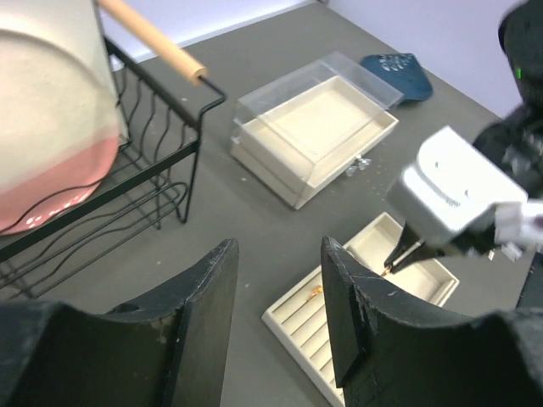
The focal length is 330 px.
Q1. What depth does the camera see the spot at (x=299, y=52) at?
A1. 71.0 cm

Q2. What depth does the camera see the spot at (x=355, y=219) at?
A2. 48.7 cm

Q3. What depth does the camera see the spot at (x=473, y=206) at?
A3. 15.8 cm

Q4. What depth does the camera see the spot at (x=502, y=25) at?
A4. 17.1 cm

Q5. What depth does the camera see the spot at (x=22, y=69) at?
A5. 29.5 cm

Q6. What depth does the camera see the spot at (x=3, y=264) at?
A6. 34.5 cm

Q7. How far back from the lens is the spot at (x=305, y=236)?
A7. 45.0 cm

